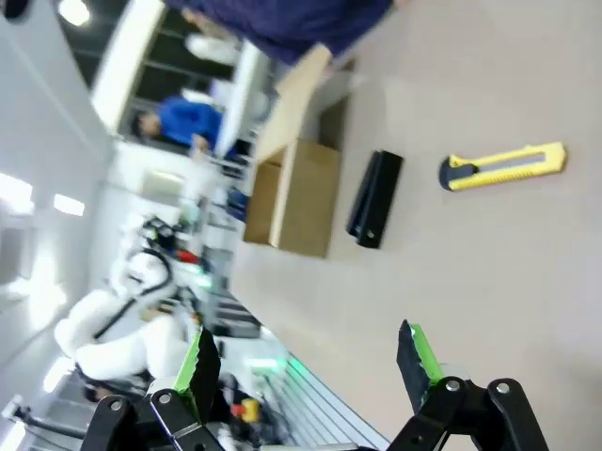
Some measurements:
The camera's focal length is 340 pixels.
The depth of the surface at (151, 186) is 578 centimetres.
The surface at (424, 209) has a depth from the camera of 36 centimetres.
The z-distance from the camera to the box near (296, 194) is 54 centimetres.
